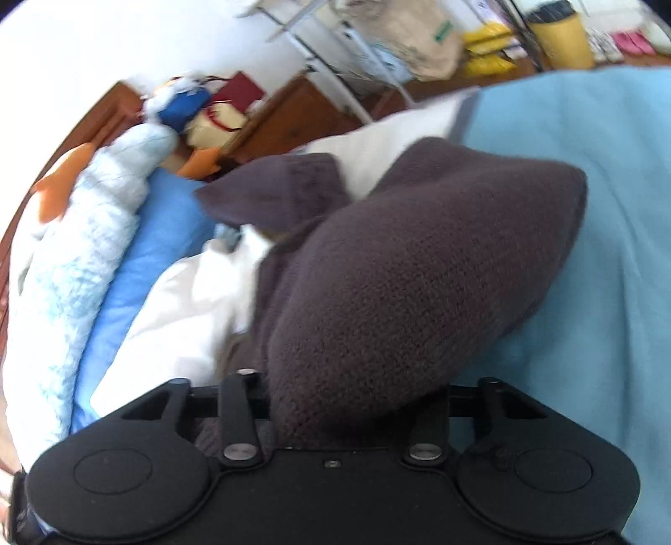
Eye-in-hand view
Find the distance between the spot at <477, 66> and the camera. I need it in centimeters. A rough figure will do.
Somewhere near 96 cm.
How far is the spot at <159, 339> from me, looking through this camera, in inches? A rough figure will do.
13 in or so.
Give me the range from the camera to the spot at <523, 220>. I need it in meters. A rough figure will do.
Somewhere near 0.09 m.
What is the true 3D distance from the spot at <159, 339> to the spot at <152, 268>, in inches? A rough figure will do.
7 in
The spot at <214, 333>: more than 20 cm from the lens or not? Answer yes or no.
yes
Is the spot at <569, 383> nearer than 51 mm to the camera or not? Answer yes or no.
no
